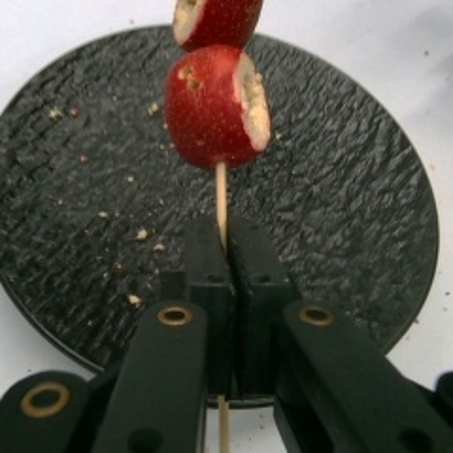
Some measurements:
the red hawthorn-like fruit at x=216, y=106 grip opening: 2.3 cm
distance camera to the red hawthorn-like fruit at x=216, y=106: 8.9 cm
